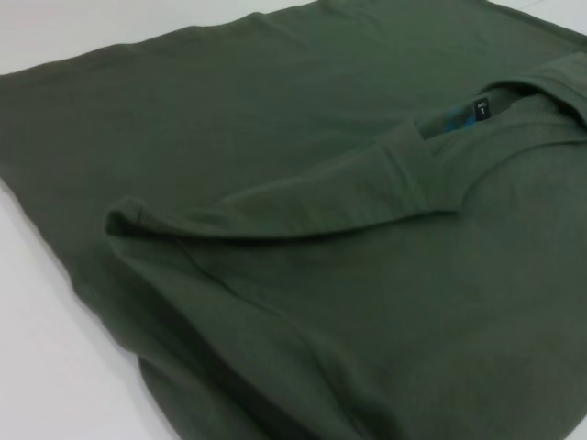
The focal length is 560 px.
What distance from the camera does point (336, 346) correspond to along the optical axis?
254mm

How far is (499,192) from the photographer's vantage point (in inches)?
13.84

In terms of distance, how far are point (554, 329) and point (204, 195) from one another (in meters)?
0.200

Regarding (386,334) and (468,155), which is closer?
(386,334)

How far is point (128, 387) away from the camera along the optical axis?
23.6 centimetres

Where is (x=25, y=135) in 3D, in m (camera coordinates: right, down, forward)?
(-0.172, -0.058, 0.370)

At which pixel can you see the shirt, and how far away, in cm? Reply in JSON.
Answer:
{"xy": [322, 248], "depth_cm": 30.5}

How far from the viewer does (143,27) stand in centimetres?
50.9

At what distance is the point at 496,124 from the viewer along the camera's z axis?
41.3cm

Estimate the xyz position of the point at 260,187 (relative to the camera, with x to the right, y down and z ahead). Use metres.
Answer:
(-0.016, -0.022, 0.341)

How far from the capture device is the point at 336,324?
0.266 meters

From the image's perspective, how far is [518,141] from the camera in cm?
39.8

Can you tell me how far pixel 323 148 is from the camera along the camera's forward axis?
0.379m

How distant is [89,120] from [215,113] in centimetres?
8.6

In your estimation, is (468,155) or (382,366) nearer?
(382,366)

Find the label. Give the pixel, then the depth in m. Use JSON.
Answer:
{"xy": [482, 110], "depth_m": 0.426}

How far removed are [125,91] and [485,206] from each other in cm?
26.9

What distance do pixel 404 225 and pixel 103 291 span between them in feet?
0.550

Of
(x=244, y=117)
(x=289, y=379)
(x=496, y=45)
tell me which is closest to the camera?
(x=289, y=379)
